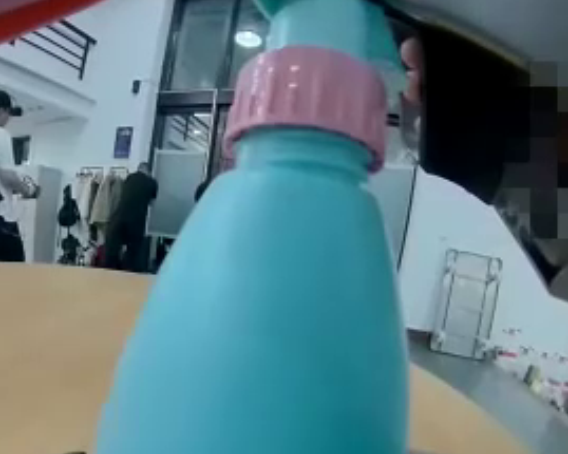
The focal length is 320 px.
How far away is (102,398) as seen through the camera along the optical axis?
0.570 ft

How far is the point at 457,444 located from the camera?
203 millimetres

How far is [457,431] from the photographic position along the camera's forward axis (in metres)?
0.22

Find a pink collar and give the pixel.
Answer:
(307,100)

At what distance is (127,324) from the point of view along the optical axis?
0.34m

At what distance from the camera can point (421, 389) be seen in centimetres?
30.7

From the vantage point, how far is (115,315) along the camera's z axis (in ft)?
1.19

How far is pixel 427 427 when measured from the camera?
0.746 feet
